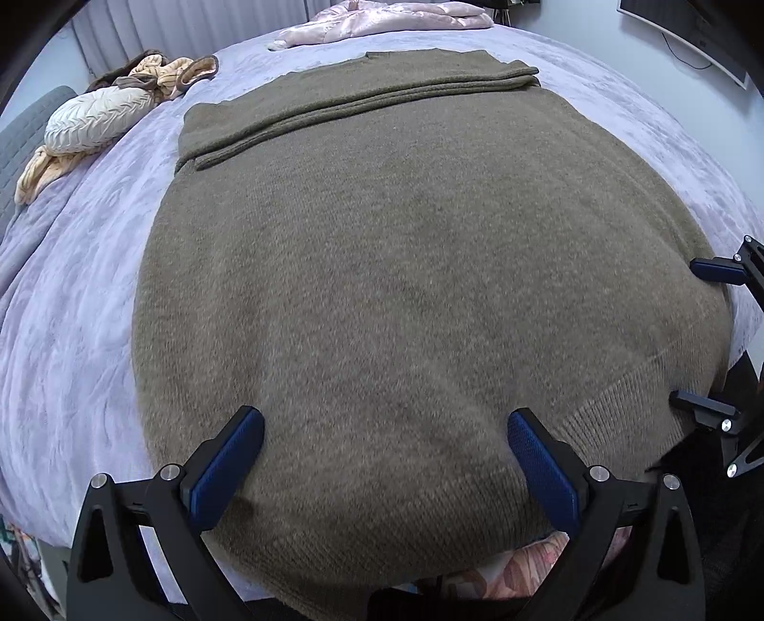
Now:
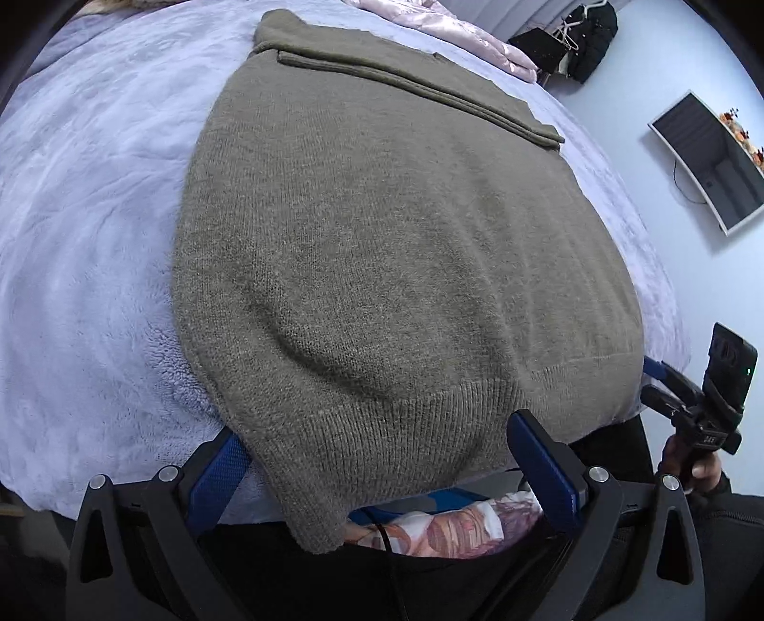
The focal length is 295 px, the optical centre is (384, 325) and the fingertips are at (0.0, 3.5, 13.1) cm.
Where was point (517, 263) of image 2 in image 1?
[491, 297]
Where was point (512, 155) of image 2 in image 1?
[474, 125]
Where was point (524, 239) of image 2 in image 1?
[497, 253]
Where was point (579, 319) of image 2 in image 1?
[613, 322]
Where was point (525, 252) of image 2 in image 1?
[503, 272]
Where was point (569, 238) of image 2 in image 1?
[580, 196]
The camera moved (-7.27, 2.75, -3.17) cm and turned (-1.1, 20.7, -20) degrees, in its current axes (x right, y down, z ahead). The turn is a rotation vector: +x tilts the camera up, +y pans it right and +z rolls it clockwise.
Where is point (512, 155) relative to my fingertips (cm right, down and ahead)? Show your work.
Same point in image 1: (474, 125)
Lens distortion: significant, but it mostly cancels in the depth
With the camera's turn undone = (474, 125) rotated by (1.1, -20.7, 20) degrees = (426, 155)
Disparity in x = 426 − 512 = -86 px
Pixels from centre = 426 − 384 = 42 px
Depth = (focal length × move right − pixels from centre × move ahead) ÷ disparity = (295 × (-7.27) − 42 × (-3.17)) ÷ (-86) = (-2144.65 − (-133.14)) ÷ (-86) = -2011.51 ÷ (-86) = 23.4 cm
Right of the camera ≈ 12.6 cm
Down from the camera ≈ -16.6 cm
Offset = (right, down, depth) − fingertips = (12.6, -16.6, 23.4) − (0.0, 3.5, 13.1) = (12.6, -20.1, 10.3) cm
Is that point where the fingertips would close? no
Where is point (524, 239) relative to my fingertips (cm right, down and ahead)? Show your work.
Same point in image 1: (497, 253)
Lens distortion: too large to triangulate
Depth ≈ 16.6 cm
Right of the camera ≈ 8.9 cm
Down from the camera ≈ -5.4 cm
Offset = (right, down, depth) − fingertips = (8.9, -5.4, 16.6) − (0.0, 3.5, 13.1) = (8.9, -8.9, 3.5) cm
Is that point where the fingertips would close? no
